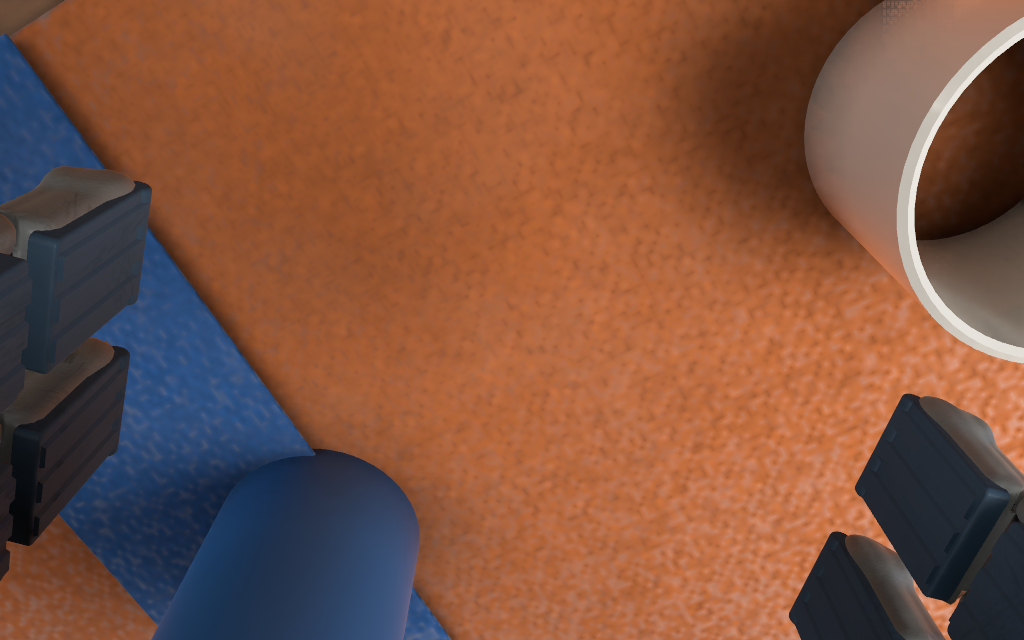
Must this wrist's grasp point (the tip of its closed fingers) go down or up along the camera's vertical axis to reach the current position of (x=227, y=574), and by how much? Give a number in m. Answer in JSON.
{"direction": "down", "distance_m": 0.060}

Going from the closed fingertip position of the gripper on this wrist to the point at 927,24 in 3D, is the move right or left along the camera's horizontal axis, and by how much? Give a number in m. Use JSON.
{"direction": "right", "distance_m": 0.106}

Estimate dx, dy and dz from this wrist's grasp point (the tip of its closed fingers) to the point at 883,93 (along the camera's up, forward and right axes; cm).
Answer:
(7.3, 7.8, 9.5)

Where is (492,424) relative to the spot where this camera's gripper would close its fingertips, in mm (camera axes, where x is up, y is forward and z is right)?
(-22, 178, -5)

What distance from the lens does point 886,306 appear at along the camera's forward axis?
30.6 cm

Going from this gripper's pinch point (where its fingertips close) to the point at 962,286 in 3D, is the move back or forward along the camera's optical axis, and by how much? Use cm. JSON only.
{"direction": "forward", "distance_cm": 11.2}

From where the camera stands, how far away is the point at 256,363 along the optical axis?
318 mm

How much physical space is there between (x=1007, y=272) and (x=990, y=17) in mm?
91

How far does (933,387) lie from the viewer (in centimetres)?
31.8

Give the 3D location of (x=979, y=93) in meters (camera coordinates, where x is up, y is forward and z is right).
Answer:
(0.070, 0.278, 0.144)

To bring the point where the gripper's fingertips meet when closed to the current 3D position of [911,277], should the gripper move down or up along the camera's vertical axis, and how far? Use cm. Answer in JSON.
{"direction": "up", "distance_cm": 2.6}

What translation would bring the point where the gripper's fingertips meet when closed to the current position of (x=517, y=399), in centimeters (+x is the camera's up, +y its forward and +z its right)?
(-1.2, 17.4, 0.4)

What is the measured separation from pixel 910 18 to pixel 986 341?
0.289 feet

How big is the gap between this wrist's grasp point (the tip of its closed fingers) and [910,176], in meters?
0.119

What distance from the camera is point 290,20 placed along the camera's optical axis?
0.272 metres

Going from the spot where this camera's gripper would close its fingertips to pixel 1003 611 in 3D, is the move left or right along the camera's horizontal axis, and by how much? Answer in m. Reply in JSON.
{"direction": "right", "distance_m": 0.062}

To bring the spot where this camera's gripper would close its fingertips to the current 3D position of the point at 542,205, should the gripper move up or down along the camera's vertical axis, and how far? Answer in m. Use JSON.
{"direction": "up", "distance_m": 0.054}

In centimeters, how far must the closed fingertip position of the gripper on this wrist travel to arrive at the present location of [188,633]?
15.0

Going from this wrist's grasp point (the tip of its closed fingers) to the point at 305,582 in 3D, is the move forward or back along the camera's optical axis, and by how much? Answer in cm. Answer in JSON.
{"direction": "forward", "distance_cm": 11.8}

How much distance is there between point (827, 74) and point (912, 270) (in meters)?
0.083
